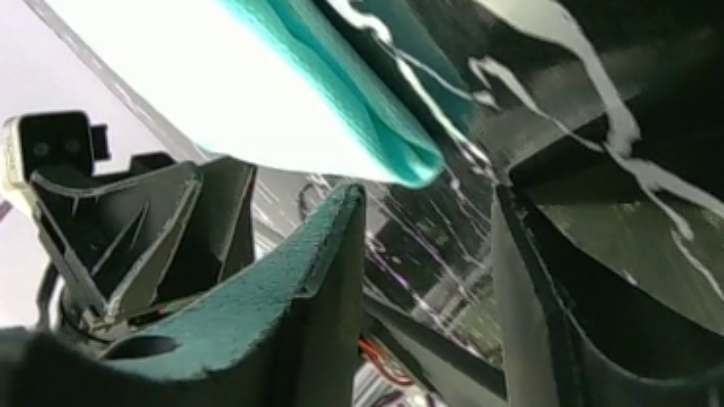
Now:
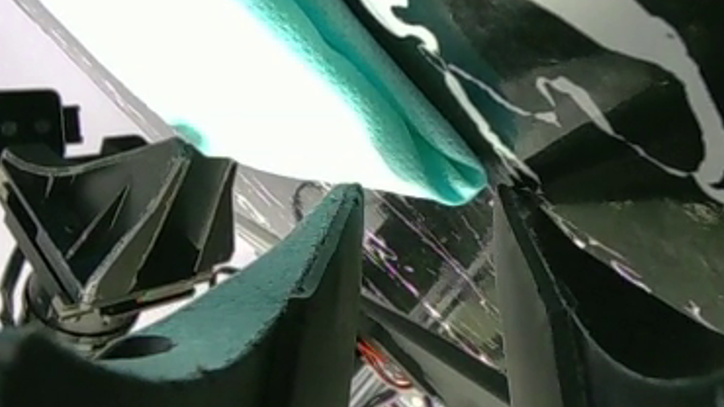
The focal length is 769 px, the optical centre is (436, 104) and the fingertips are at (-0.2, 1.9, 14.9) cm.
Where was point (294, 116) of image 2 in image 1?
[272, 106]
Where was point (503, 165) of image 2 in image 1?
[457, 148]
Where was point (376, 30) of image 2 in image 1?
[337, 22]
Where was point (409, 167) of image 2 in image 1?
[374, 152]
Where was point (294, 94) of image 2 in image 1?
[268, 84]
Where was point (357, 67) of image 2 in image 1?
[320, 56]
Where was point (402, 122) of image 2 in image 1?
[363, 108]
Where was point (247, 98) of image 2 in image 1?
[231, 91]
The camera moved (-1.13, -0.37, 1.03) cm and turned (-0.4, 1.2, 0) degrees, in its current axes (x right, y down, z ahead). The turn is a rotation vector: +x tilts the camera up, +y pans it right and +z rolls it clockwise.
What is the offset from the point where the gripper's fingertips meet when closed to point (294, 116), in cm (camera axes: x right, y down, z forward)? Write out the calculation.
Same point in image 1: (272, 106)
Lens distortion: small
Without the rotation = (272, 106) rotated by (0.4, -1.2, 0) degrees = (255, 101)
Parallax in x = 255 - 294 = -39 px
Pixels from centre = 255 - 436 = -181 px
Depth = (focal length · move right - pixels from centre · move ahead) / parallax = (769 · (-1.13) - (-181) · 1.03) / (-39) = (-868.97 - (-186.43)) / (-39) = -682.54 / (-39) = 17.5 cm
Right of the camera = (x - centre x) · depth / focal length = (294 - 436) · 17.5 / 769 = -3.2 cm
Down from the camera = (y - centre y) · depth / focal length = (116 - 104) · 17.5 / 769 = 0.3 cm
Offset = (right, down, depth) - fingertips = (-3.2, 0.3, 17.5) - (-0.2, 1.9, 14.9) = (-3.0, -1.6, 2.6) cm
If I closed now, would that point be between the fingertips? no
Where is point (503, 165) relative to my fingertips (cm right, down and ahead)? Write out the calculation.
Same point in image 1: (457, 148)
Lens distortion: small
Without the rotation = (457, 148) rotated by (0.4, -1.2, 0) degrees = (441, 143)
Parallax in x = 441 - 503 = -62 px
Pixels from centre = 441 - 436 = 5 px
Depth = (focal length · move right - pixels from centre · move ahead) / parallax = (769 · (-1.13) - 5 · 1.03) / (-62) = (-868.97 - 5.15) / (-62) = -874.12 / (-62) = 14.1 cm
Right of the camera = (x - centre x) · depth / focal length = (503 - 436) · 14.1 / 769 = 1.2 cm
Down from the camera = (y - centre y) · depth / focal length = (165 - 104) · 14.1 / 769 = 1.1 cm
Offset = (right, down, depth) - fingertips = (1.2, 1.1, 14.1) - (-0.2, 1.9, 14.9) = (1.4, -0.8, -0.8) cm
If I closed now, would that point be between the fingertips? maybe
